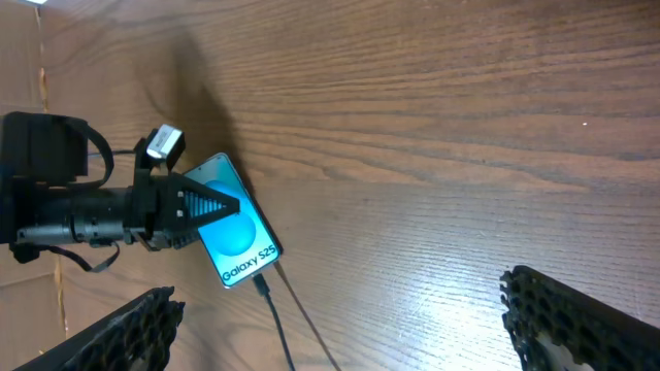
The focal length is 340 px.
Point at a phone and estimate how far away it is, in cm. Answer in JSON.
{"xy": [239, 240], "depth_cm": 37.1}
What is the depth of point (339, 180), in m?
0.322
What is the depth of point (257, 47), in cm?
36.8
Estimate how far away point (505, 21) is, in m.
0.234
